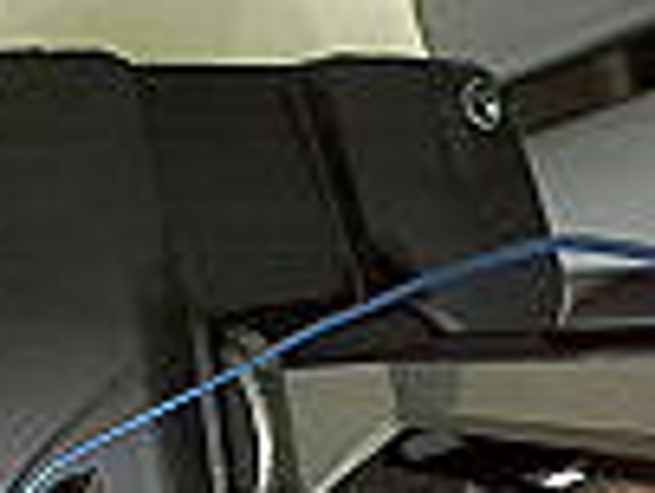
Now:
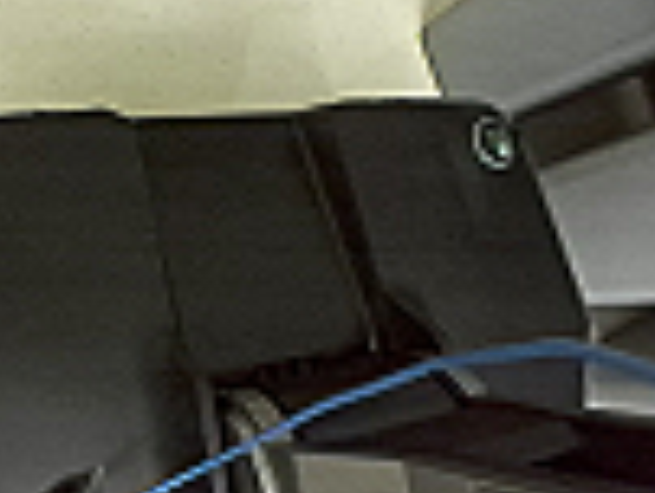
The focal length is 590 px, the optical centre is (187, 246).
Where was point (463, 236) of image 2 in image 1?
[449, 191]
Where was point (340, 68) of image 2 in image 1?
[333, 27]
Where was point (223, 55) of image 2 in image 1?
[217, 10]
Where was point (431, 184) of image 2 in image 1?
[420, 140]
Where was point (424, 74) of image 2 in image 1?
[414, 40]
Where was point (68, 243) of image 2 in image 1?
[65, 179]
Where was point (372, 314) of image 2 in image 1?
[359, 263]
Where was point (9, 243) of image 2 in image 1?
[7, 177]
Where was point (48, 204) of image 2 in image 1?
[46, 140]
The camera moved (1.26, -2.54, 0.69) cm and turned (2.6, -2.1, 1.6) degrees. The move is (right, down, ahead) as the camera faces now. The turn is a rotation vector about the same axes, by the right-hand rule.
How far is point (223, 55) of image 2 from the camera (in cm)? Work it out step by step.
Same point in image 1: (217, 10)
Lens distortion: small
With the camera's turn undone = (217, 10) rotated by (-2.6, 2.1, -1.6) degrees = (232, 39)
Shift in y = 39 - 55 = -16 px
Pixels from centre = 39 - 246 = -207 px
Depth = (focal length × move down - pixels from centre × move ahead) / shift = (590 × (-2.54) - (-207) × 0.69) / (-16) = (-1498.6 - (-142.83)) / (-16) = -1355.77 / (-16) = 84.7 cm
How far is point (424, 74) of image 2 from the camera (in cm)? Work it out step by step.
Same point in image 1: (414, 40)
Lens distortion: small
With the camera's turn undone = (414, 40) rotated by (-2.6, 2.1, -1.6) degrees = (430, 60)
Shift in y = 60 - 74 = -14 px
Pixels from centre = 60 - 246 = -186 px
Depth = (focal length × move down - pixels from centre × move ahead) / shift = (590 × (-2.54) - (-186) × 0.69) / (-14) = (-1498.6 - (-128.34)) / (-14) = -1370.26 / (-14) = 97.9 cm
